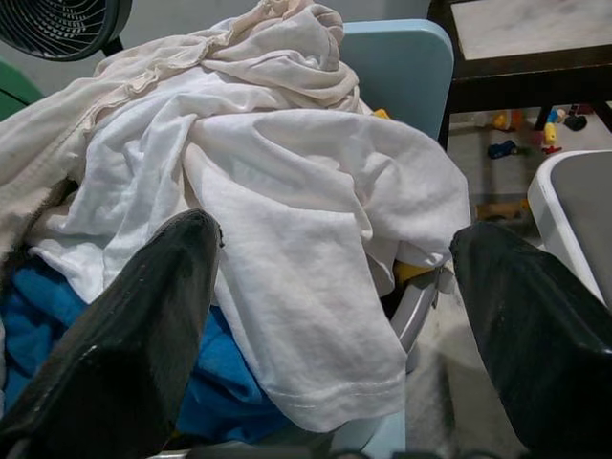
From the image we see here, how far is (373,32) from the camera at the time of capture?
0.340 meters

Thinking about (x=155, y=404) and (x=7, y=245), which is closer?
(x=155, y=404)

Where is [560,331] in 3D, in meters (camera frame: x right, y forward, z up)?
(0.041, 0.062, -0.017)

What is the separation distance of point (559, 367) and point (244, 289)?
110 mm

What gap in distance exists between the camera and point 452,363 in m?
0.807

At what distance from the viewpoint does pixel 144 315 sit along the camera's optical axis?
6.1 centimetres

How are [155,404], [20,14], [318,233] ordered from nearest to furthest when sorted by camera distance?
1. [155,404]
2. [318,233]
3. [20,14]

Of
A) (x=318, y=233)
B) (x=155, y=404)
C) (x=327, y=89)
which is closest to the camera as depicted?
(x=155, y=404)

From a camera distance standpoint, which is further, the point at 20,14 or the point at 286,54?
the point at 20,14

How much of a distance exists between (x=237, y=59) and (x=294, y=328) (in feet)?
0.490

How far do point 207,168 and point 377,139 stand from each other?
8.2cm

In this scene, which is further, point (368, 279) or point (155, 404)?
point (368, 279)

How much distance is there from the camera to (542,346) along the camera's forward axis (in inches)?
2.59

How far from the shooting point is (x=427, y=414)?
0.752 metres

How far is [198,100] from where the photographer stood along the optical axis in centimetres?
18.4

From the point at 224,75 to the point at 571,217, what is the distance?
407mm

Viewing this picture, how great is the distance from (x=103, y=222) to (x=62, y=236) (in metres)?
0.034

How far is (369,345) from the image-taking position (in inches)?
6.30

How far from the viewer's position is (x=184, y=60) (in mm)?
221

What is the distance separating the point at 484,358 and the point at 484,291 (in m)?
0.015

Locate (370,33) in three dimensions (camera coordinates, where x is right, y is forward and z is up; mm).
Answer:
(56, 341, 171)

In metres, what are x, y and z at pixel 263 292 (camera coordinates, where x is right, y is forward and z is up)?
(-0.017, 0.152, -0.026)

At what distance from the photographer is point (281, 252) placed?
158mm
